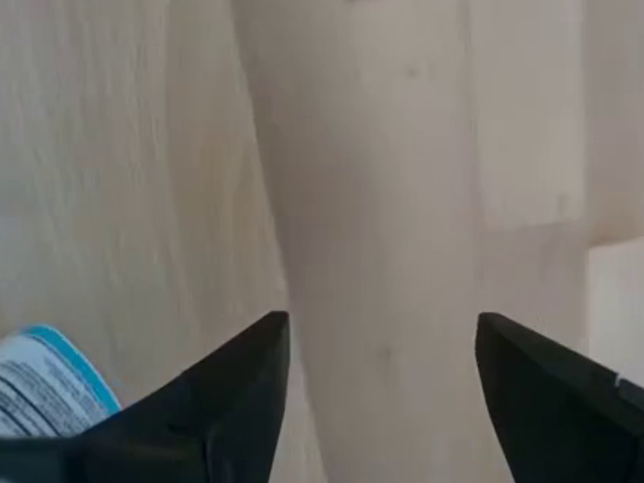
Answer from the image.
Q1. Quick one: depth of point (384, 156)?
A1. Roughly 7.9 in.

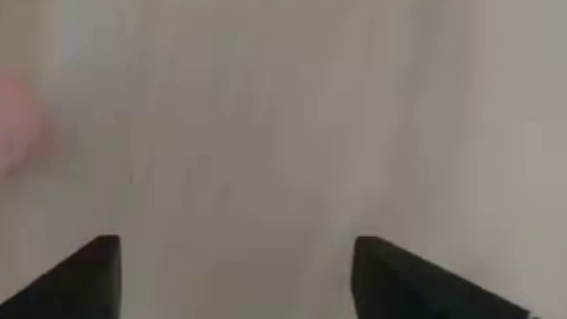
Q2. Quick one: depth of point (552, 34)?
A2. Roughly 8.2 in.

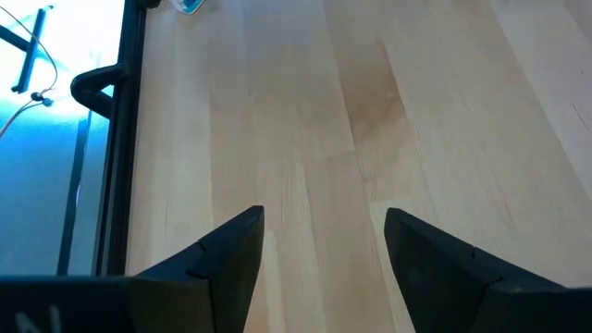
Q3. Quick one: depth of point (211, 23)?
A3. Roughly 14.6 in.

